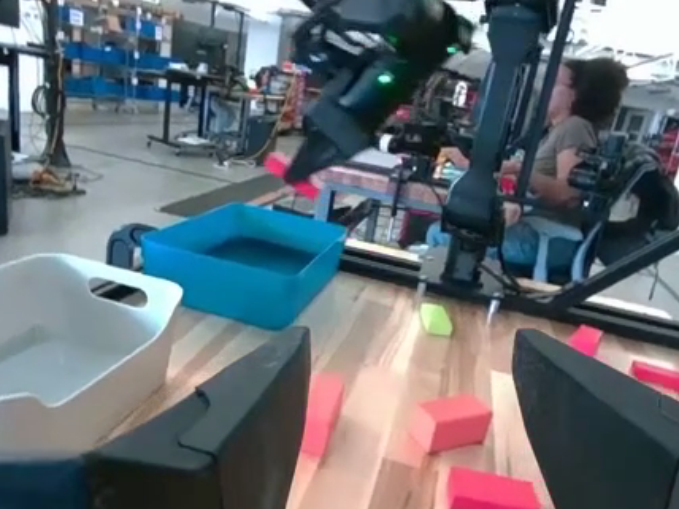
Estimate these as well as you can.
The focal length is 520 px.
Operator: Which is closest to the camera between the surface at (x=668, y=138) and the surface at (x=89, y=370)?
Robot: surface at (x=89, y=370)
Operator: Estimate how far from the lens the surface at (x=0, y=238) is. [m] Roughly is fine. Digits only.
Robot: 2.9
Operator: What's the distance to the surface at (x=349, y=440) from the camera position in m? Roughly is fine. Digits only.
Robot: 0.4
